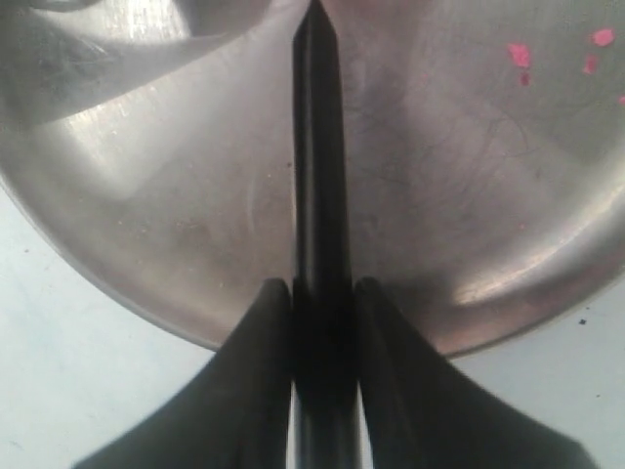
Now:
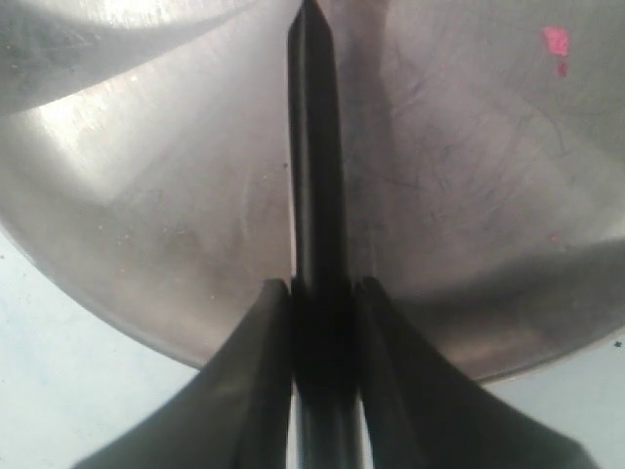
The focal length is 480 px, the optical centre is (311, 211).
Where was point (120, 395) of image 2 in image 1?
[134, 380]
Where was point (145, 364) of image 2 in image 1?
[158, 351]
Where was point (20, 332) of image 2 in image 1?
[39, 322]
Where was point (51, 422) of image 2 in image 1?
[66, 408]
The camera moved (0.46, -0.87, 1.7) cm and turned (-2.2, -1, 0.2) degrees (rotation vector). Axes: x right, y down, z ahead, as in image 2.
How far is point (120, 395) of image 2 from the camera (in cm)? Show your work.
Same point in image 1: (134, 380)
Lens distortion: small
Without the rotation = (134, 380) rotated by (2.2, 1, -0.2) degrees = (146, 359)
Disparity in y = 359 − 395 = -36 px
Pixels from centre = 359 − 211 = 148 px
Depth = (focal length × move down − pixels from centre × move ahead) / disparity = (480 × (-0.87) − 148 × 1.7) / (-36) = (-417.6 − 251.6) / (-36) = -669.2 / (-36) = 18.6 cm
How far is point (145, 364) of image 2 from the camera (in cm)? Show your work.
Same point in image 1: (158, 351)
Lens distortion: small
Without the rotation = (158, 351) rotated by (2.2, 1, -0.2) degrees = (169, 331)
Disparity in y = 331 − 364 = -33 px
Pixels from centre = 331 − 211 = 120 px
Depth = (focal length × move down − pixels from centre × move ahead) / disparity = (480 × (-0.87) − 120 × 1.7) / (-33) = (-417.6 − 204) / (-33) = -621.6 / (-33) = 18.8 cm
